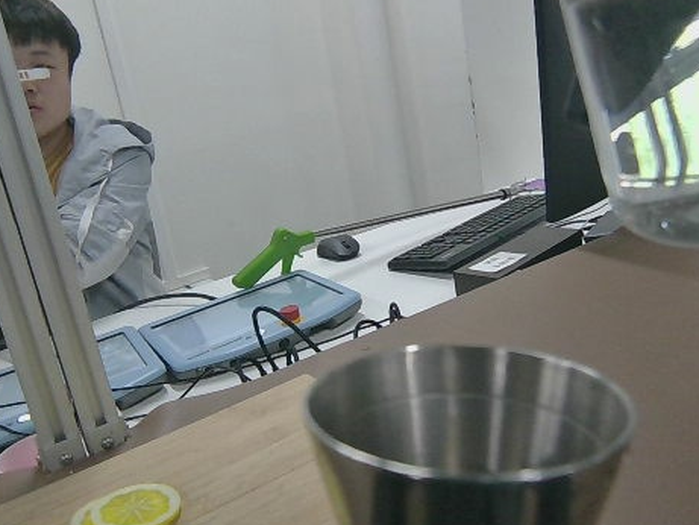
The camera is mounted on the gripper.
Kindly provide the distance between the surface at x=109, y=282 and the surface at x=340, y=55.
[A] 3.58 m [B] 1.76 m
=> B
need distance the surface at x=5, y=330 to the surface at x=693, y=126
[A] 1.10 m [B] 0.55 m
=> B
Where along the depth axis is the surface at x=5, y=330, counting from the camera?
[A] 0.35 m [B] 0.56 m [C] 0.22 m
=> B
